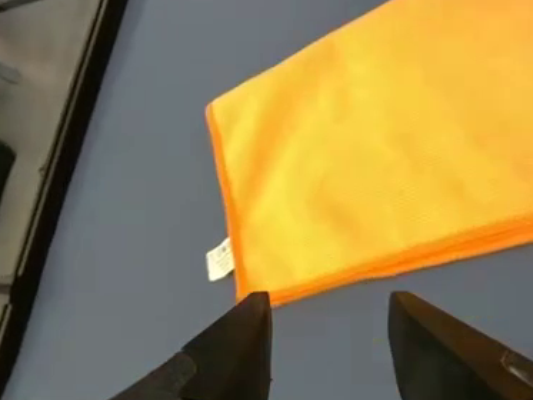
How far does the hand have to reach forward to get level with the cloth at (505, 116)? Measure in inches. 4.8 in
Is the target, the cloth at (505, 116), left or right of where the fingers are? Right
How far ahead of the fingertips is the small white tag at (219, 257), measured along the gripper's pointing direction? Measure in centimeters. 18.5 cm
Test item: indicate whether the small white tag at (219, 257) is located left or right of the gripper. Left
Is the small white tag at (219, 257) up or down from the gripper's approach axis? Down
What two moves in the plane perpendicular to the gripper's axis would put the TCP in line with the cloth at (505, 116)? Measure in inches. Right 3.5 in / up 1.3 in
